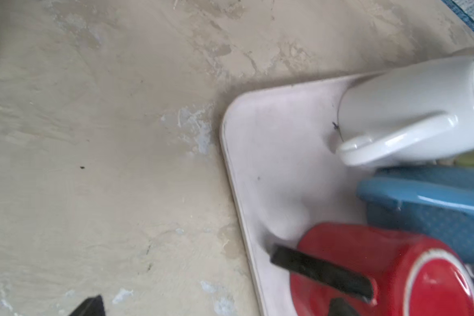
**Dragging the white mug located at <435, 109> to the right in the image: toward the centre or away from the centre?
A. away from the centre B. toward the centre**
A. away from the centre

**Seen from the camera, to align the gripper with the red mug located at <400, 276>, should I move the gripper left or right?
A. left B. right**
B. right

